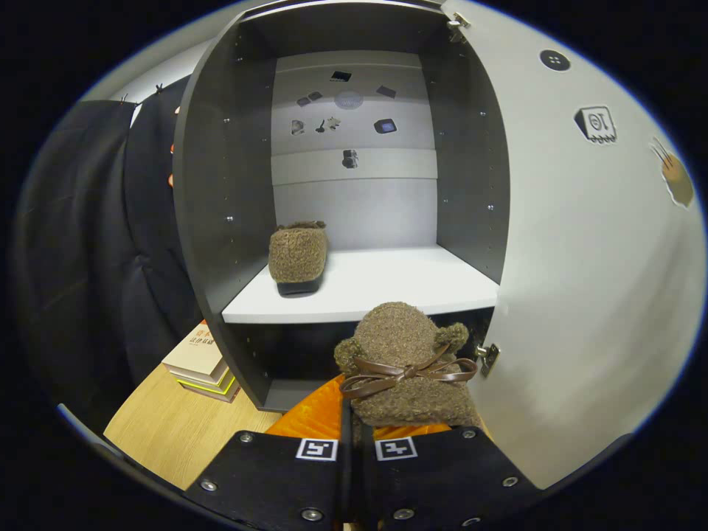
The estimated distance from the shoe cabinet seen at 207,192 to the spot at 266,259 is twenty centimetres.
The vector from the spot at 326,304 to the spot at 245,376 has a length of sixteen centimetres.
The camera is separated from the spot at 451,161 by thirty-eight centimetres.
